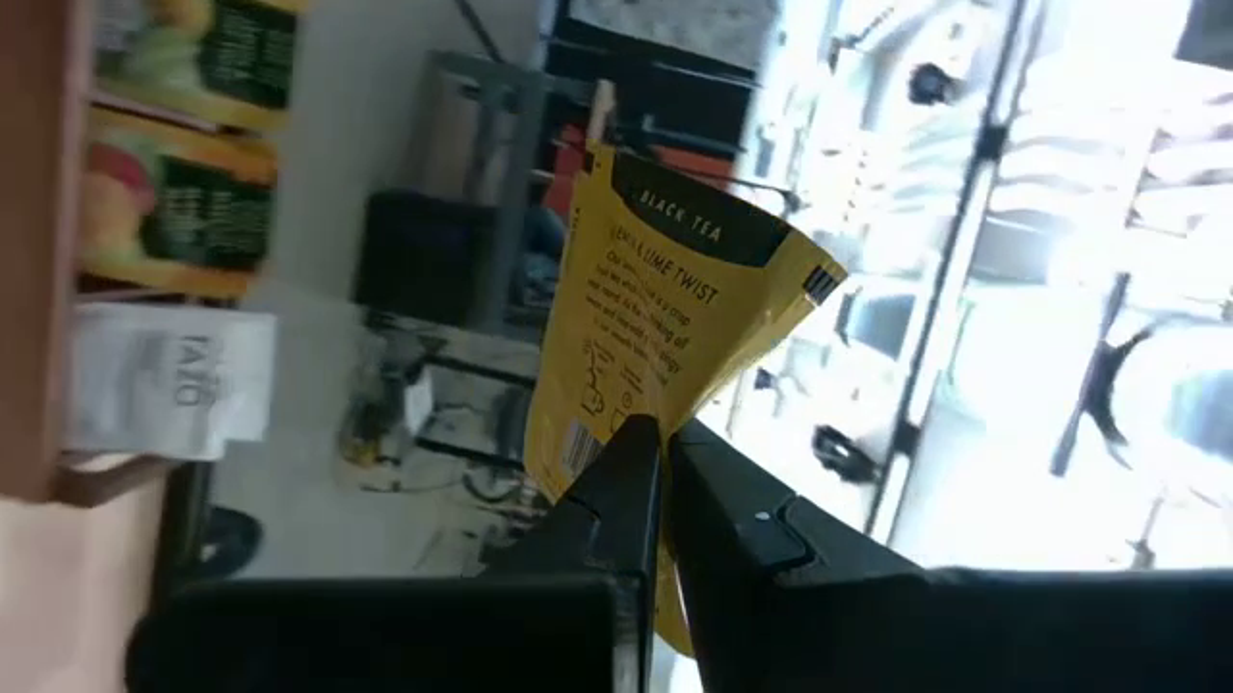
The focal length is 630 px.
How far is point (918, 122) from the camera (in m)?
3.19
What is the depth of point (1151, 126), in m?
2.34
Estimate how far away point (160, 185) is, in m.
0.25
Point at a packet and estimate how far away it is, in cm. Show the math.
Position in the image: (178, 183)
Edges: (157, 287), (190, 129)
Apparent span = √((190 − 157)² + (287 − 129)²) = 161 px
Real span ≈ 6.8 cm
Depth = focal length × real span ÷ apparent span = 630 × 6.8 ÷ 161 = 26.6 cm
